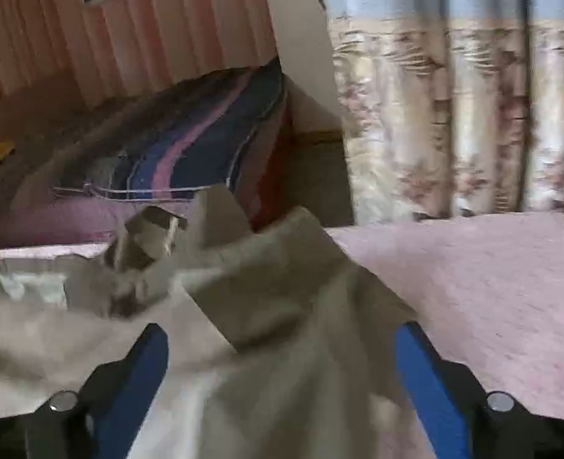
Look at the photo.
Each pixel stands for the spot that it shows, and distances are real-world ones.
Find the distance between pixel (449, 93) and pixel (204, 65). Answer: Approx. 3.0 m.
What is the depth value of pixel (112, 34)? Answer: Approx. 2.9 m.
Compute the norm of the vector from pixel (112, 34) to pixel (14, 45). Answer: Approx. 1.0 m.
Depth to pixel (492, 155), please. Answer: Approx. 0.4 m.
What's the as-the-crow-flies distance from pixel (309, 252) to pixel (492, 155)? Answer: Approx. 0.3 m.
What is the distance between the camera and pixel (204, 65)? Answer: Approx. 3.0 m.
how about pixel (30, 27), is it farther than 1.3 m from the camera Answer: Yes.
